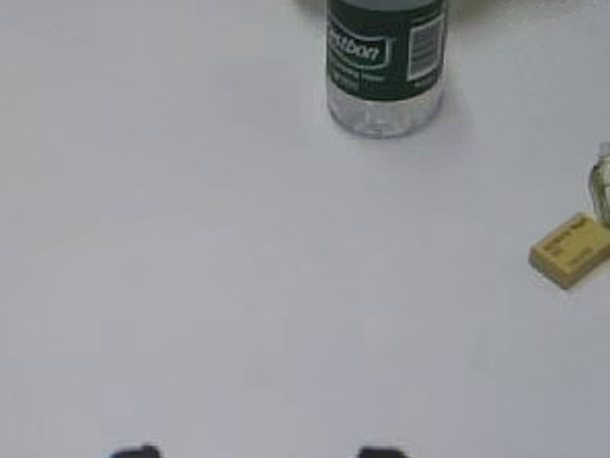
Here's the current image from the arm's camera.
1. Compute the depth of the spot at (9, 231) in camera coordinates. Use m.
roughly 0.470 m
2. Measure how far the spot at (298, 235) and the spot at (9, 231) are from each other. Use m.
roughly 0.137 m
3. Distance of the spot at (565, 120) from the lens in m?
roughly 0.516 m
